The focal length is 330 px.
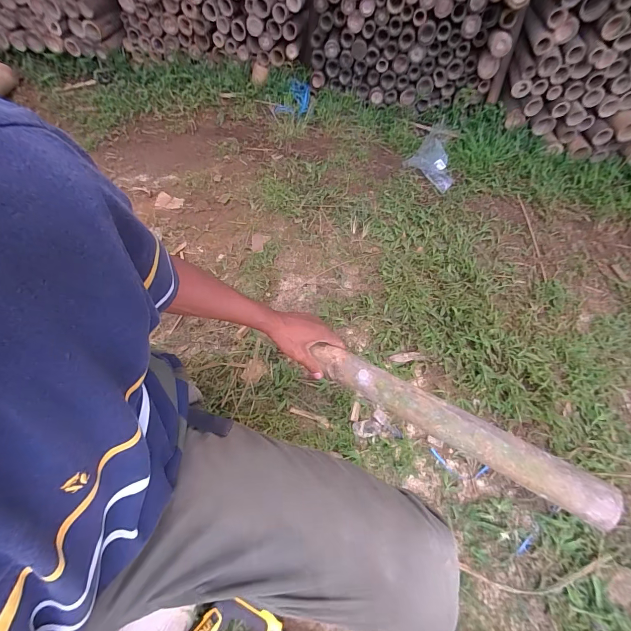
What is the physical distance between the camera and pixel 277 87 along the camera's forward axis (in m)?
1.436

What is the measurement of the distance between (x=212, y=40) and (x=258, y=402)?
5.180ft

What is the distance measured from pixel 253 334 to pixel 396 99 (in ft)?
4.191

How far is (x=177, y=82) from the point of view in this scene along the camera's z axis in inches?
57.93

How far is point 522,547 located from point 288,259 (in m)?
0.846

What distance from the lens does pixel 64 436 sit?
7.09 inches

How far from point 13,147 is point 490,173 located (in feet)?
4.699

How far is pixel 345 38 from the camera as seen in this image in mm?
1306

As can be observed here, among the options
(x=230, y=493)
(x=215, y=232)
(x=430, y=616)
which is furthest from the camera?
(x=215, y=232)

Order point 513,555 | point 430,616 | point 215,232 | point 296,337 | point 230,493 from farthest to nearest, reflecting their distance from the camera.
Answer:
1. point 215,232
2. point 513,555
3. point 296,337
4. point 230,493
5. point 430,616

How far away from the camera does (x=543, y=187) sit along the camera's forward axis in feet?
3.871

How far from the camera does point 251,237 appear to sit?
39.83 inches

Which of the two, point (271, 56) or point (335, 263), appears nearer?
point (335, 263)

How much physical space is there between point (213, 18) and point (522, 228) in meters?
1.486

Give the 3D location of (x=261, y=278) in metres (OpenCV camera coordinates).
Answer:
(-0.152, -0.105, 0.926)

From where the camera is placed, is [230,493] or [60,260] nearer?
[60,260]

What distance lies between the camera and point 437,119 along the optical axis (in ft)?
4.700

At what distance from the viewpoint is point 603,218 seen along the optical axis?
1.134m

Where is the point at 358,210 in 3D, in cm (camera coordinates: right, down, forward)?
(14.1, -35.0, 108.5)

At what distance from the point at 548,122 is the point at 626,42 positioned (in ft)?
0.945

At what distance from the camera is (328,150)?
125.6 centimetres

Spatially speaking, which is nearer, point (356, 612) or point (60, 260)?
point (60, 260)

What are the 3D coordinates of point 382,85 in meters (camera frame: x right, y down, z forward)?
(0.290, -0.993, 1.411)
